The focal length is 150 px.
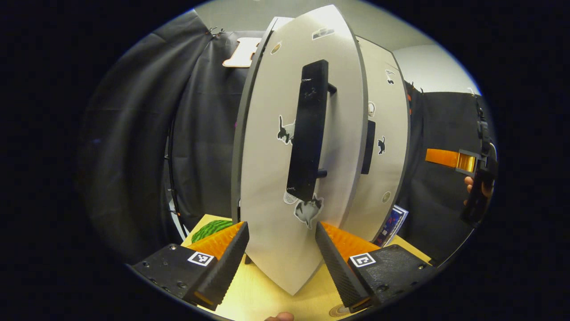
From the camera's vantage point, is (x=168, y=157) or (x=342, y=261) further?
(x=168, y=157)

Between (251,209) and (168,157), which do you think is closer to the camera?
(251,209)

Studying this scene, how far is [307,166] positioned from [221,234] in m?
0.10

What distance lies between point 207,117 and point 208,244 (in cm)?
68.8

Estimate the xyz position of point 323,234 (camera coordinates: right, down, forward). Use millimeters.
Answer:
(36, 73, 110)

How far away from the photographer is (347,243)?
0.09 metres

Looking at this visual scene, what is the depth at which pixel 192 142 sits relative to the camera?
1.924 ft

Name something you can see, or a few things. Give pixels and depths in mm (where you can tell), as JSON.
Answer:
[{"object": "blue card", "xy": [392, 219], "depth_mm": 416}, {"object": "green striped cloth", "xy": [211, 228], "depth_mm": 433}, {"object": "light wooden table", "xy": [262, 298]}, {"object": "round coaster", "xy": [337, 311]}]

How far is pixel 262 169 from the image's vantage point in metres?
0.24

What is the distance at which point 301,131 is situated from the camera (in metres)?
0.13

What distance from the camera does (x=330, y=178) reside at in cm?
13.3

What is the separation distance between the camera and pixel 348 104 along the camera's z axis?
11.4 centimetres

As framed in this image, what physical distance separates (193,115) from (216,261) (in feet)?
2.37

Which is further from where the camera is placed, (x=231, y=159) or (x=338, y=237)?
(x=231, y=159)

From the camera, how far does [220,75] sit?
1.808 feet

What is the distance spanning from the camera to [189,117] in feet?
1.80

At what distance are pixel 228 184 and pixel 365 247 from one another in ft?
2.36

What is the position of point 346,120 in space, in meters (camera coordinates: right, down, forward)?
(0.057, -0.044, 0.117)
